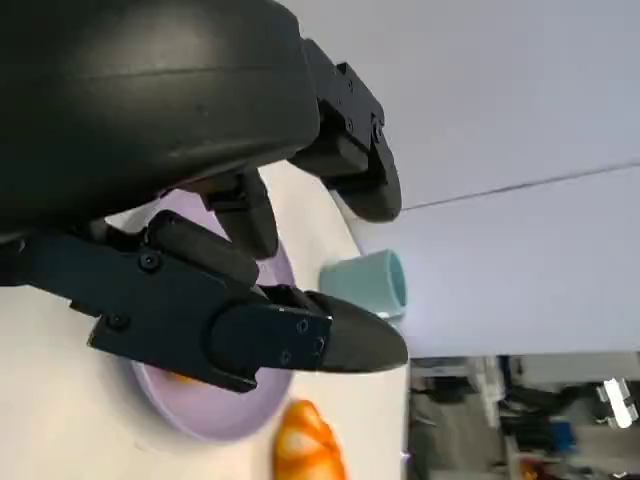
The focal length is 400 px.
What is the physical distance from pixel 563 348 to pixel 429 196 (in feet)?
1.309

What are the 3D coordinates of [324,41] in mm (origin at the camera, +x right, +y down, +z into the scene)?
(-1, -234, 456)

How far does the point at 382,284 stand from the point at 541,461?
3012 millimetres

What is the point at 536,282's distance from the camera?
60.8cm

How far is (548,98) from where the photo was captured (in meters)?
0.429

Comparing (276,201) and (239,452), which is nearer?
(239,452)

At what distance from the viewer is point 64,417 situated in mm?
208

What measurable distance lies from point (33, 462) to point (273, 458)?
21.1cm

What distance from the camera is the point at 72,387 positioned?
21.5 cm

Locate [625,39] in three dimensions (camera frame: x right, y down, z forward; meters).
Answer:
(0.289, -0.195, 0.375)

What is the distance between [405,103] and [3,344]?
0.442m

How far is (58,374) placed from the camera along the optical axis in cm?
21.0

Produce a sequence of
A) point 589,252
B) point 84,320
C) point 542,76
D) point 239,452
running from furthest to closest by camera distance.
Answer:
point 589,252 > point 542,76 > point 239,452 > point 84,320

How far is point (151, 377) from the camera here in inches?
9.79

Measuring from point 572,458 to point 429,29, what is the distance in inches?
123.96

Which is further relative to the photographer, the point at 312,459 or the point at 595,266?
the point at 595,266

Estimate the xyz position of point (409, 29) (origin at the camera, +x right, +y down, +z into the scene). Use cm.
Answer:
(9.1, -23.1, 42.3)

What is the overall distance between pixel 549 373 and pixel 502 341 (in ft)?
3.729

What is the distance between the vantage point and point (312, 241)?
0.522m

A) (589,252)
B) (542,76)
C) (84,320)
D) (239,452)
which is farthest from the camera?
(589,252)

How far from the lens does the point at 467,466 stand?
2.777 meters

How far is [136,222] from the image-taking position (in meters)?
0.273

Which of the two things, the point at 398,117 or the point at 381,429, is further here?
the point at 381,429
